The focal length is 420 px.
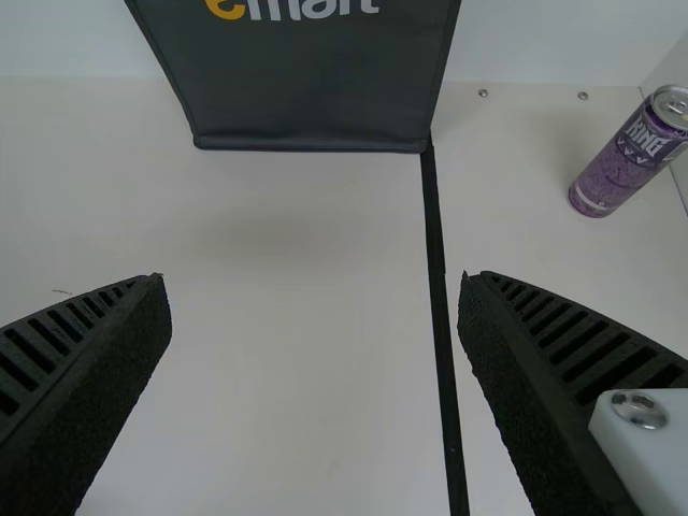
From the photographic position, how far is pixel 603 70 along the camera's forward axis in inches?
22.74

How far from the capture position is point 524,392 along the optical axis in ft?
0.251

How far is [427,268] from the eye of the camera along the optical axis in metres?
0.472

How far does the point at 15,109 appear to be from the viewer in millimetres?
561

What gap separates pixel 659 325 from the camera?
17.65 inches

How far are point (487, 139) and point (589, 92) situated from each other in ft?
0.597

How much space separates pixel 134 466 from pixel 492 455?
330 mm

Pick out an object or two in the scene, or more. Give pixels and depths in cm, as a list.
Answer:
- purple can (629, 154): 40.8 cm

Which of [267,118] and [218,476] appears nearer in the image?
[218,476]

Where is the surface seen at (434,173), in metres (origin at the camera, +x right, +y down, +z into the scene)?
(0.112, -0.105, 0.528)

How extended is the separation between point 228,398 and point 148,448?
0.083m

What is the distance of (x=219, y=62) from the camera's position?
429mm

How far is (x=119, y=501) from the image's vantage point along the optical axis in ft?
1.212

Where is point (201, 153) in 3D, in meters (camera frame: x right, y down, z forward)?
(-0.182, -0.133, 0.535)

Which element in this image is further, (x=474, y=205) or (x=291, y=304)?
(x=474, y=205)

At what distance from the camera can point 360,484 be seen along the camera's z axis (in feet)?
1.242

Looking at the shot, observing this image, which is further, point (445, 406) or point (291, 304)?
point (291, 304)

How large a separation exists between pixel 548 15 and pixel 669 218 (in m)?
0.288
